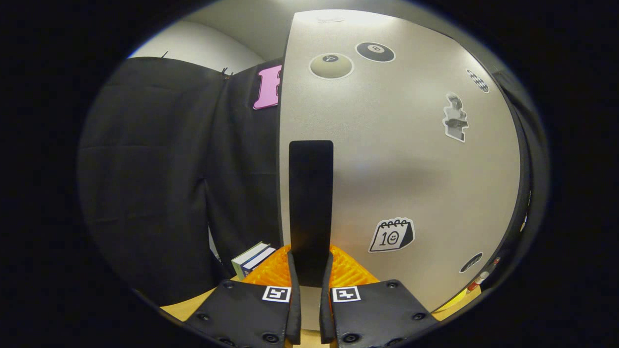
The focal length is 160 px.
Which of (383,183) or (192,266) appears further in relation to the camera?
(192,266)

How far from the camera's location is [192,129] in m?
0.71

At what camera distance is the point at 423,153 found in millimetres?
128

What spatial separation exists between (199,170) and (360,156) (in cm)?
86.9

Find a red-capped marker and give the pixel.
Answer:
(477, 280)

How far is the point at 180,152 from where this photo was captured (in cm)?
64.5

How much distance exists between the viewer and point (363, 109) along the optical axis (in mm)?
144

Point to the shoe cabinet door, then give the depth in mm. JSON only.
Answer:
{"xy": [398, 158], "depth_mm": 137}

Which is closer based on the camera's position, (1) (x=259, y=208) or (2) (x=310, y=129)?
(2) (x=310, y=129)

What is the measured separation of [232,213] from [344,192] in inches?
28.93

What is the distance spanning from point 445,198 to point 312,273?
0.15 m

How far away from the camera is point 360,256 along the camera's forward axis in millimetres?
149

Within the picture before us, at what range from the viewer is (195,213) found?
2.191ft

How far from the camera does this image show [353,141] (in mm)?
149

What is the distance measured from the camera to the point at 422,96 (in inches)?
4.83

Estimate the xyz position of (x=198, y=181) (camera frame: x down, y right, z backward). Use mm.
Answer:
(39, -595, -715)

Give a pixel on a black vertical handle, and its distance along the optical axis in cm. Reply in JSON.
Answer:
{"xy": [310, 193], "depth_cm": 11.3}

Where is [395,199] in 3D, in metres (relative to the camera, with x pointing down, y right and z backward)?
(0.028, 0.083, -0.139)

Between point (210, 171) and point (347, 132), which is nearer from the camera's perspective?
point (347, 132)

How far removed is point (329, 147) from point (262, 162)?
0.62 metres
